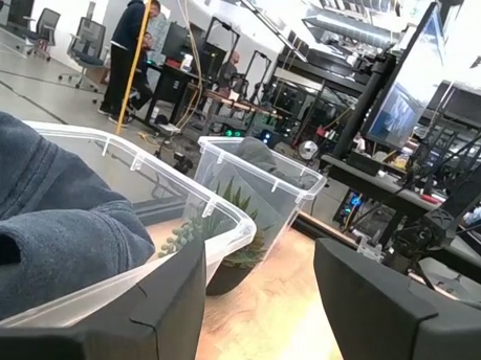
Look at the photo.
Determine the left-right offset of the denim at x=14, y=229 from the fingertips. 7.8 cm left, more or less.
